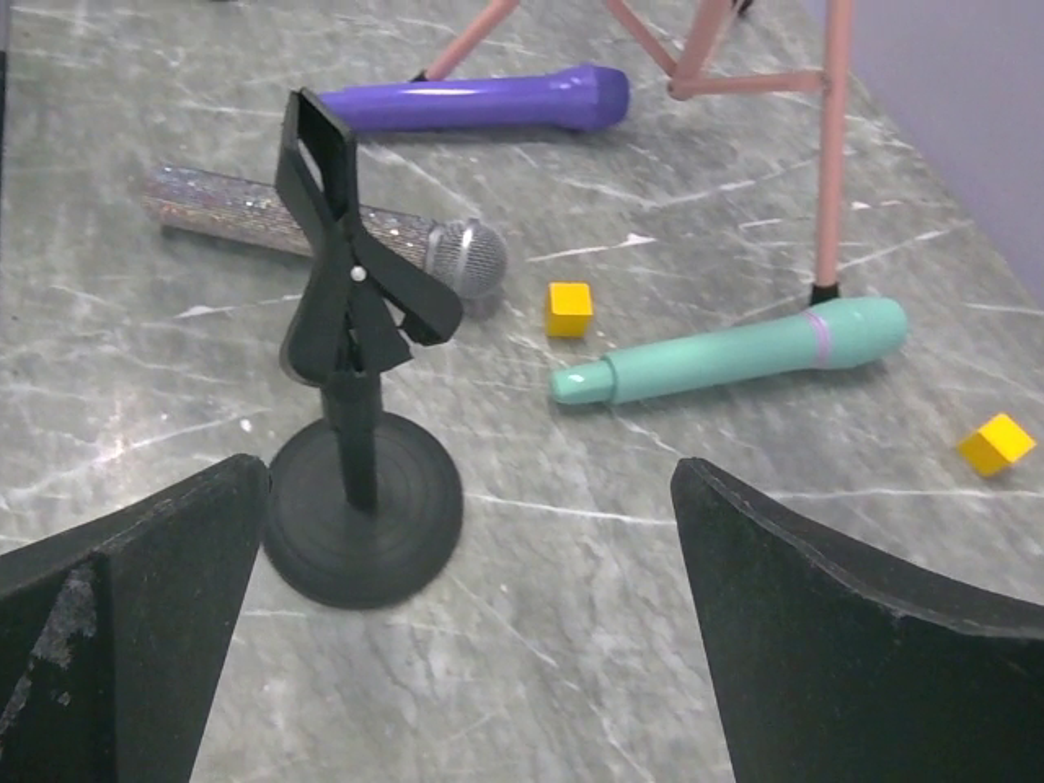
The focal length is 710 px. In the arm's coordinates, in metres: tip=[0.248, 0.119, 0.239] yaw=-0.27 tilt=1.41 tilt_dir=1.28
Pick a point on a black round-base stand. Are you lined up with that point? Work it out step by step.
Black round-base stand: at (356, 558)
Where the gripper would land, going straight down: (429, 668)
Gap right in the picture: about -0.040 m
Gap up in the picture: about 0.050 m
Picture right, in the arm's axes = (cos(yaw), sin(yaw)) = (cos(-0.27), sin(-0.27)) = (0.964, -0.267)
Picture up, in the arm's axes = (-sin(yaw), cos(yaw)) = (0.267, 0.964)
Move = gap right * picture right + gap up * picture up = -0.040 * (0.964, -0.267) + 0.050 * (0.267, 0.964) = (-0.025, 0.059) m
Target = tip + move = (0.248, 0.119) + (-0.025, 0.059) = (0.223, 0.178) m
Length of the move = sqrt((-0.025)^2 + 0.059^2) = 0.064 m
Lined up (within 0.02 m)? 0.064 >= 0.02, so no
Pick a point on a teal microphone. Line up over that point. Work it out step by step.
Teal microphone: at (847, 333)
Where the gripper would land, going straight down: (429, 668)
Gap right in the picture: about 0.251 m
Gap up in the picture: about 0.196 m
Picture right, in the arm's axes = (cos(yaw), sin(yaw)) = (cos(-0.27), sin(-0.27)) = (0.964, -0.267)
Picture up, in the arm's axes = (-sin(yaw), cos(yaw)) = (0.267, 0.964)
Move = gap right * picture right + gap up * picture up = 0.251 * (0.964, -0.267) + 0.196 * (0.267, 0.964) = (0.294, 0.122) m
Target = tip + move = (0.248, 0.119) + (0.294, 0.122) = (0.542, 0.241) m
Length of the move = sqrt(0.294^2 + 0.122^2) = 0.318 m
Lined up before the move (within 0.02 m)? 0.318 >= 0.02, so no
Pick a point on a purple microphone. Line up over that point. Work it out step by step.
Purple microphone: at (573, 98)
Where the gripper would land, going straight down: (429, 668)
Gap right in the picture: about 0.086 m
Gap up in the picture: about 0.393 m
Picture right, in the arm's axes = (cos(yaw), sin(yaw)) = (cos(-0.27), sin(-0.27)) = (0.964, -0.267)
Picture up, in the arm's axes = (-sin(yaw), cos(yaw)) = (0.267, 0.964)
Move = gap right * picture right + gap up * picture up = 0.086 * (0.964, -0.267) + 0.393 * (0.267, 0.964) = (0.188, 0.356) m
Target = tip + move = (0.248, 0.119) + (0.188, 0.356) = (0.436, 0.475) m
Length of the move = sqrt(0.188^2 + 0.356^2) = 0.403 m
Lined up before the move (within 0.02 m)? 0.403 >= 0.02, so no
